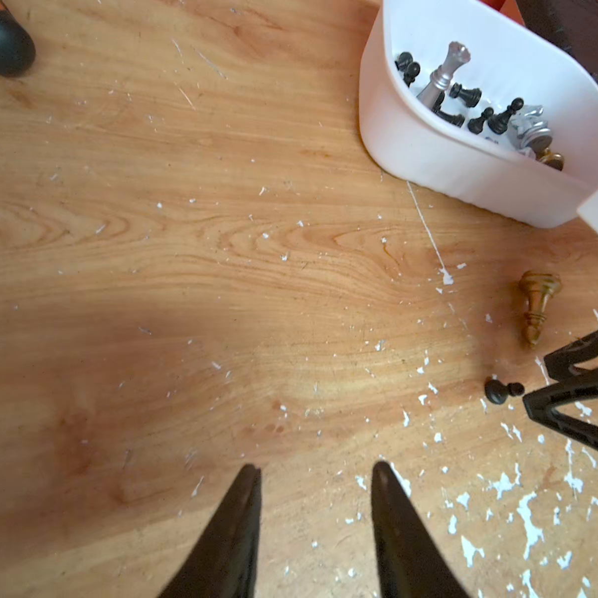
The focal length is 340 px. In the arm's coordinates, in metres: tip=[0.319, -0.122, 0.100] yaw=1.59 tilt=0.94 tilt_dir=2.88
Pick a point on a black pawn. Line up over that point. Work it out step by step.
Black pawn: at (501, 390)
Going straight down, the gripper lands at: (255, 466)
Offset right in the image ≈ 0.165 m
Offset up in the image ≈ 0.041 m
Image right, in the arm's axes = (cos(yaw), sin(yaw)) = (cos(1.59), sin(1.59)) = (-0.019, 1.000)
Image up, in the arm's axes = (-sin(yaw), cos(yaw)) = (-1.000, -0.019)
Move = offset right × image right + offset up × image up = 0.165 × (-0.019, 1.000) + 0.041 × (-1.000, -0.019) = (-0.044, 0.164) m
Target = tip + move = (0.319, -0.122) + (-0.044, 0.164) = (0.275, 0.042) m
Distance to move = √((-0.044)² + 0.164²) = 0.170 m
Lined up already (within 0.02 m)? 0.170 ≥ 0.02, so no
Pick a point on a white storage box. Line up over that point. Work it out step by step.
White storage box: at (451, 161)
Going straight down, the gripper lands at: (255, 466)
Offset right in the image ≈ 0.122 m
Offset up in the image ≈ 0.185 m
Image right, in the arm's axes = (cos(yaw), sin(yaw)) = (cos(1.59), sin(1.59)) = (-0.019, 1.000)
Image up, in the arm's axes = (-sin(yaw), cos(yaw)) = (-1.000, -0.019)
Move = offset right × image right + offset up × image up = 0.122 × (-0.019, 1.000) + 0.185 × (-1.000, -0.019) = (-0.187, 0.118) m
Target = tip + move = (0.319, -0.122) + (-0.187, 0.118) = (0.132, -0.004) m
Distance to move = √((-0.187)² + 0.118²) = 0.221 m
Lined up already (within 0.02 m)? 0.221 ≥ 0.02, so no
